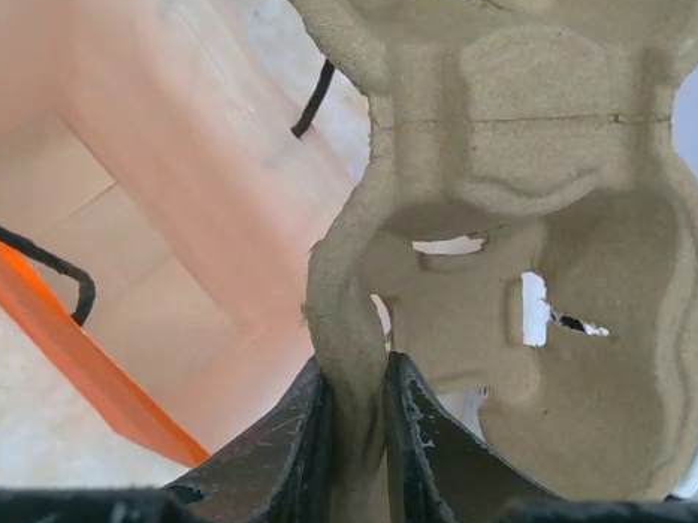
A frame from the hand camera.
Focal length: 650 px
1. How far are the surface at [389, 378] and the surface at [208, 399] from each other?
369 millimeters.
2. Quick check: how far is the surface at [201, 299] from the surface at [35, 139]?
157 millimeters.
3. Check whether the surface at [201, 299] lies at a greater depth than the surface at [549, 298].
Yes.
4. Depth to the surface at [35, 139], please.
455 millimeters.
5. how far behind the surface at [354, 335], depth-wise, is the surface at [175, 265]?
351 millimeters.
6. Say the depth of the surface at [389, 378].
131 millimeters.
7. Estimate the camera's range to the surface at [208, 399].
474 millimeters.
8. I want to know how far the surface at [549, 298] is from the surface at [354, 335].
83 millimeters.
